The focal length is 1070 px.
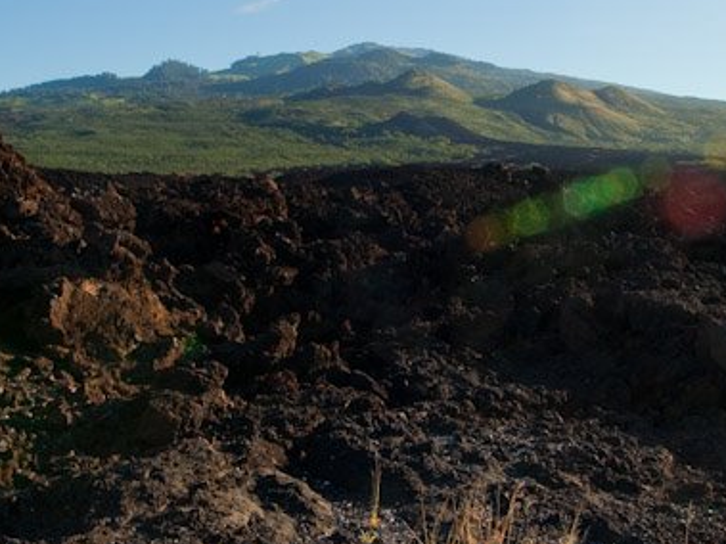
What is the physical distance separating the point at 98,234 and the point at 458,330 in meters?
3.44

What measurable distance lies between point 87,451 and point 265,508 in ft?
4.93

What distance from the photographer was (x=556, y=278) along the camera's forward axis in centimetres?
1088

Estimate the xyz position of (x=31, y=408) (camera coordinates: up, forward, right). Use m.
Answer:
(-0.95, 7.52, -2.31)

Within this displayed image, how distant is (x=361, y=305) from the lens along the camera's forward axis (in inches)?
417

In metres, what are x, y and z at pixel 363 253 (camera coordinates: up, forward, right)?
(0.20, 11.67, 0.00)

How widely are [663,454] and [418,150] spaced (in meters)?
49.8

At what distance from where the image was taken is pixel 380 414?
25.8 feet

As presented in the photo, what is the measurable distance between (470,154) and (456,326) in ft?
146

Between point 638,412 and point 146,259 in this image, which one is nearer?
point 638,412

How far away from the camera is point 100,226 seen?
1022 cm

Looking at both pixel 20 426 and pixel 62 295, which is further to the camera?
pixel 62 295

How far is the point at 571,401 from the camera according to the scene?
28.0 ft

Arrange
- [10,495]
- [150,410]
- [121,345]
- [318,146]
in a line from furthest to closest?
1. [318,146]
2. [121,345]
3. [150,410]
4. [10,495]

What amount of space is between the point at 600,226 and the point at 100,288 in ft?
19.8

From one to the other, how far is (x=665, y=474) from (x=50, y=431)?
414 cm

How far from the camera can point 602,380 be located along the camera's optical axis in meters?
8.90

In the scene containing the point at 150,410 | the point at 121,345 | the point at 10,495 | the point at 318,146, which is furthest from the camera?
the point at 318,146

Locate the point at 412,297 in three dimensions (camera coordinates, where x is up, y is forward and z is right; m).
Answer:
(-0.26, 10.83, 0.51)

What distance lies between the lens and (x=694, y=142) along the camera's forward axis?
226 ft

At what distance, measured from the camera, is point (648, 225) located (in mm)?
12187

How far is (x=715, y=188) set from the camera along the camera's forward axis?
1360cm
